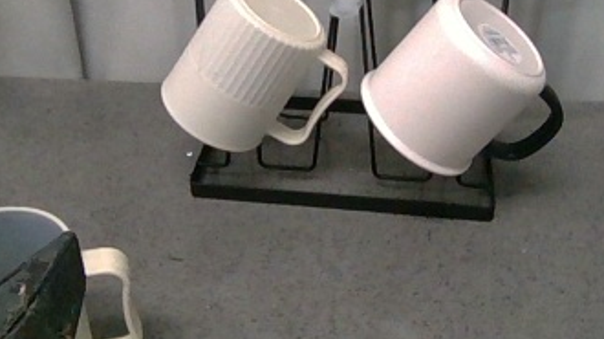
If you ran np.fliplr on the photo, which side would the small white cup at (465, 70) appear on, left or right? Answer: left
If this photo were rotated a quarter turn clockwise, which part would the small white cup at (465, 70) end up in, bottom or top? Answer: bottom
